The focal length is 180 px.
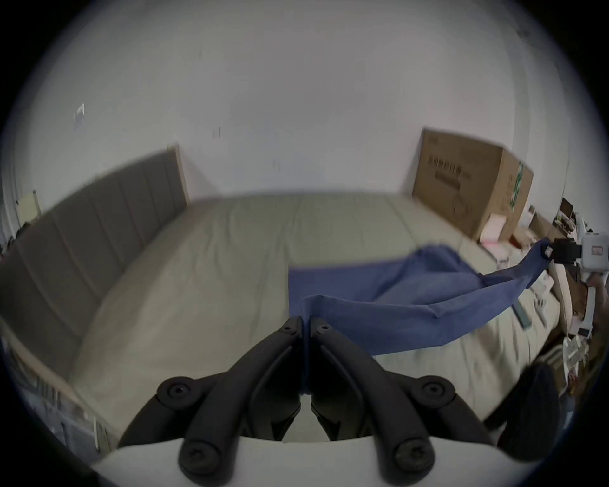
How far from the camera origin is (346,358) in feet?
0.21

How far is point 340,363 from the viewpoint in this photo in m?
0.06

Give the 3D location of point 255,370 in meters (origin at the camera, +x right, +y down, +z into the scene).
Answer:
(-0.019, 0.048, 0.057)

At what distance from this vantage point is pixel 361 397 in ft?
0.14

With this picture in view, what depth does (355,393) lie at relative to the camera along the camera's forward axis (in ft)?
0.16

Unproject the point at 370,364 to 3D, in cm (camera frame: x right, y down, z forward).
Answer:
(2.6, 4.8, 5.9)

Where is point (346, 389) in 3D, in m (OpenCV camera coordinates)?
(0.016, 0.057, 0.054)

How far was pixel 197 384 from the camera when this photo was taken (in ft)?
0.15

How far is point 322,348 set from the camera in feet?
0.25

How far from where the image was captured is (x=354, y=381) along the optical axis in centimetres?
5.2

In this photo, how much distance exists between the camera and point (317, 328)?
88mm

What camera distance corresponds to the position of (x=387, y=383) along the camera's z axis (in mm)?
47
